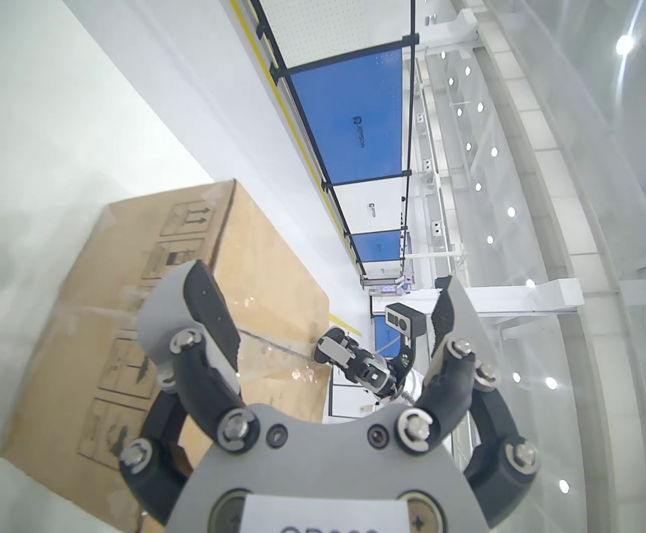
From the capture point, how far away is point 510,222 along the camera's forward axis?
5328 mm

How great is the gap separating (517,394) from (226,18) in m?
7.557

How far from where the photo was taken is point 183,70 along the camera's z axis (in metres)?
1.038

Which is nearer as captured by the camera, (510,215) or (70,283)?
(70,283)

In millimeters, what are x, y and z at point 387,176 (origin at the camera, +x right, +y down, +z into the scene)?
(713, -1071, 2852)

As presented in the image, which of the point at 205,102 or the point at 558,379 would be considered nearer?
the point at 205,102

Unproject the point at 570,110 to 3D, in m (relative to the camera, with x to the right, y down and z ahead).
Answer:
(4.362, -2.808, 3.857)

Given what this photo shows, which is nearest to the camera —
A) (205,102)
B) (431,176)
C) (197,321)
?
(197,321)

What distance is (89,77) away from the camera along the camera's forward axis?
0.737 feet

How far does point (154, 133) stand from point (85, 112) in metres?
0.081

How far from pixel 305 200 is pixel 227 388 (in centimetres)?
248.1

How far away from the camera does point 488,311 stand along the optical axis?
511.2cm

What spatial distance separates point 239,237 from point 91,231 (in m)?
0.169

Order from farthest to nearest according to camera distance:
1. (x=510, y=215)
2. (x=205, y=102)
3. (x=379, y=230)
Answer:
(x=510, y=215) > (x=379, y=230) > (x=205, y=102)

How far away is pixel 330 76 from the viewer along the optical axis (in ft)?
6.104

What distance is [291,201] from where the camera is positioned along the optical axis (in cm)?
215.2

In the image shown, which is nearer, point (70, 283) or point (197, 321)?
point (197, 321)

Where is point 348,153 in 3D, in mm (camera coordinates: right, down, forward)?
(224, -1214, 2551)

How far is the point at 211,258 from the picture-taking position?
0.172m

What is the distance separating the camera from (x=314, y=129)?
229.6 cm

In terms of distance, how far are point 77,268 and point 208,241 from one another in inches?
5.74

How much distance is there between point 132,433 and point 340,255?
3718 mm

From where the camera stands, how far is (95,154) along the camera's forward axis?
0.235 metres
